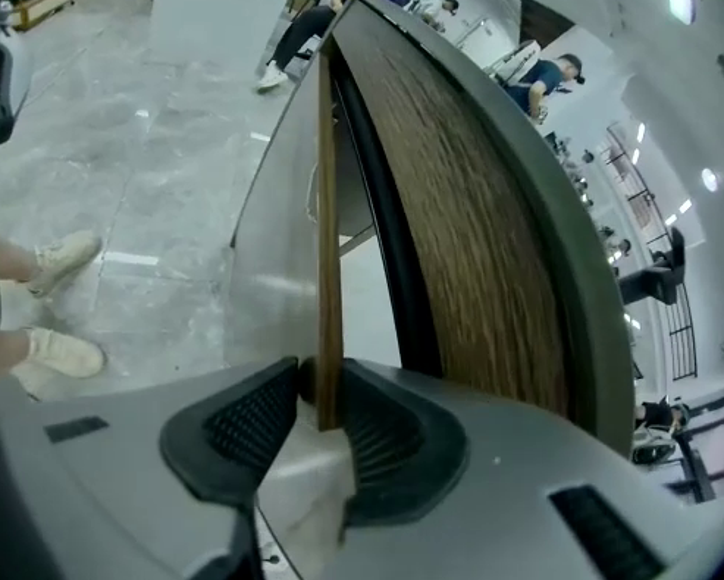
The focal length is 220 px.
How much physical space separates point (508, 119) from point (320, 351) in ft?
0.421

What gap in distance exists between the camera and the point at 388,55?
0.330 ft

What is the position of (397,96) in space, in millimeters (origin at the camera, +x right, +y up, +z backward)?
(26, 112, -102)

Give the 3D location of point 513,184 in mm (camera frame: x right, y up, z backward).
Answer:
(55, 34, -66)

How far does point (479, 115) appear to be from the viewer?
0.069 metres

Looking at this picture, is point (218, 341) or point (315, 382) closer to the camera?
point (315, 382)

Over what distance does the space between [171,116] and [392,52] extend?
44.08 inches

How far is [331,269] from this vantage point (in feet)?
0.387

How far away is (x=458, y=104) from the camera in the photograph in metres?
0.076

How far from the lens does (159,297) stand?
506 millimetres

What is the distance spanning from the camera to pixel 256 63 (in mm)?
836

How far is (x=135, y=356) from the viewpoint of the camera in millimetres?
435

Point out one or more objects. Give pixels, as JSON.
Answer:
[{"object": "cabinet door", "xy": [328, 238]}]

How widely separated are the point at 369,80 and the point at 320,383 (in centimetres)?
20.0

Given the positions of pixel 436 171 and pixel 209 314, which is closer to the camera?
pixel 436 171

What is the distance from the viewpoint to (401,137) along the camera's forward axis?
0.103m

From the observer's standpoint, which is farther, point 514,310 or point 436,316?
point 436,316

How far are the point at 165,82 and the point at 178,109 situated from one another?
9.80 inches
